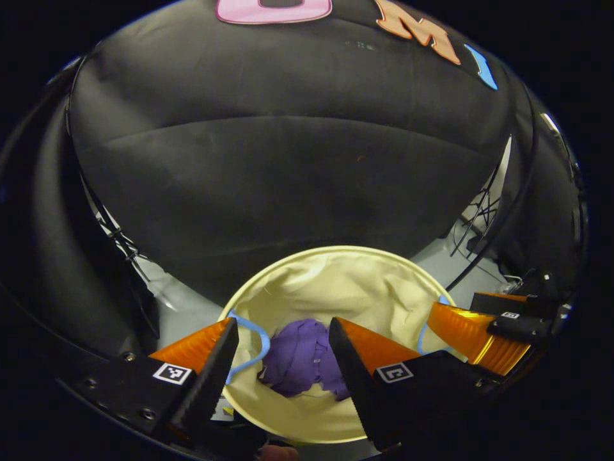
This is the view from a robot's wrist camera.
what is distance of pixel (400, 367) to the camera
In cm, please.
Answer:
It's roughly 7.2 cm from the lens.
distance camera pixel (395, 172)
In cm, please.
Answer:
Its depth is about 46.1 cm.
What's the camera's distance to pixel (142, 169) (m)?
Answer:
Roughly 0.303 m from the viewpoint.
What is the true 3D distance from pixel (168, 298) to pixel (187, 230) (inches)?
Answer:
About 25.2 in.
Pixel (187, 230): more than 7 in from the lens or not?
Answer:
yes
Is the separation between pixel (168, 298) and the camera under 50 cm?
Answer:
no
